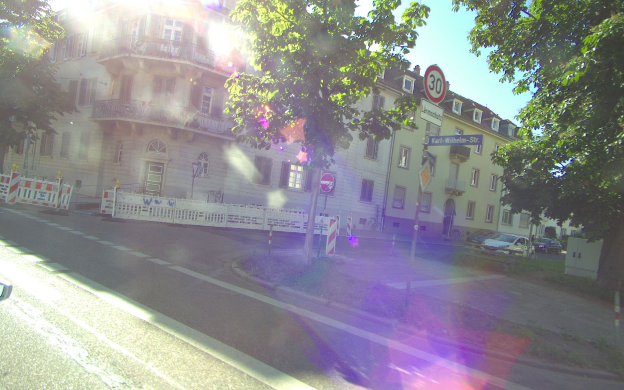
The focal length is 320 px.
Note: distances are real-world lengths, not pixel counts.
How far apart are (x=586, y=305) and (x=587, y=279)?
2.80m

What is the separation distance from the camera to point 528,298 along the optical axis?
768 centimetres

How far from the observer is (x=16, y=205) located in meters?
11.4

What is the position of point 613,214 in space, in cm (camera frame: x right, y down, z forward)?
(932, 34, 996)

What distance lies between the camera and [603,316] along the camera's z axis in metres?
7.15

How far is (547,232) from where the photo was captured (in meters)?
49.9

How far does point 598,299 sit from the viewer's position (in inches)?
334

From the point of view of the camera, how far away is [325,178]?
1033cm

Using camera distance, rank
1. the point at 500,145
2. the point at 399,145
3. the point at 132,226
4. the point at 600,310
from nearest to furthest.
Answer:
the point at 600,310
the point at 500,145
the point at 132,226
the point at 399,145

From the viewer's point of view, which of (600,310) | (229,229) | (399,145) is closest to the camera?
(600,310)

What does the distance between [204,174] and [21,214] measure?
7.36m

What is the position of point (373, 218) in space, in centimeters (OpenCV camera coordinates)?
(477, 116, 2556)

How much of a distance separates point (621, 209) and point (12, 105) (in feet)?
79.6

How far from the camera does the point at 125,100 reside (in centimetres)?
1689

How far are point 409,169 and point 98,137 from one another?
22.7 m

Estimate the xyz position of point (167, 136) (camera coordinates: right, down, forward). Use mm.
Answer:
(-8133, -3585, 17845)

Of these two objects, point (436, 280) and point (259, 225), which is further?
point (259, 225)

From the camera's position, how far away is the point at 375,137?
701 centimetres

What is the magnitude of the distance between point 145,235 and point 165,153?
1243 cm

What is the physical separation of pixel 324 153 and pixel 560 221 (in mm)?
8369

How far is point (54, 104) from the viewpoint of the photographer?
15637mm

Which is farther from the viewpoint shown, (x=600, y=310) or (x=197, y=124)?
(x=197, y=124)

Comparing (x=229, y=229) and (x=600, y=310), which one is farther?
(x=229, y=229)
